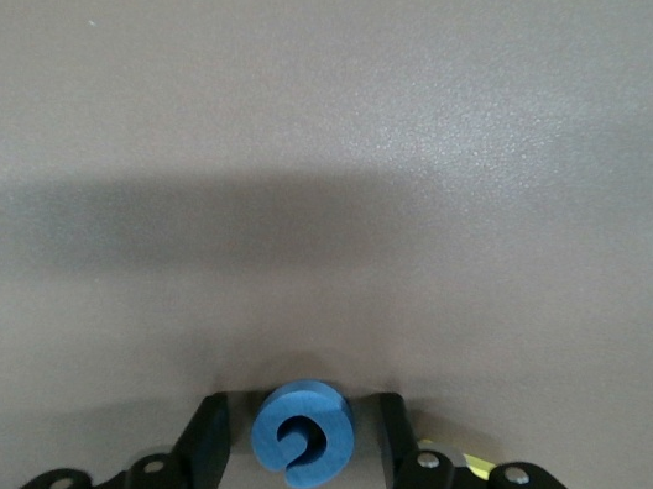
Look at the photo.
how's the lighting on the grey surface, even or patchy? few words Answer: patchy, with soft shadows and a glare spot upper right
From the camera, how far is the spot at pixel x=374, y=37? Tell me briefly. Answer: About 137 mm.
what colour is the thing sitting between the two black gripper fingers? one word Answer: Blue
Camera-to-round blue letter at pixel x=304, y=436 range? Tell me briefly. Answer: Its depth is about 148 mm.
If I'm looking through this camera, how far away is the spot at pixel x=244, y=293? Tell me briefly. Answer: About 148 mm.
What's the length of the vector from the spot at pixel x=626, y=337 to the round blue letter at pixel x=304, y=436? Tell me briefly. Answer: Roughly 104 mm in a straight line.
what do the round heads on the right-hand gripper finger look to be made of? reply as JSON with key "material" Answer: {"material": "metal"}
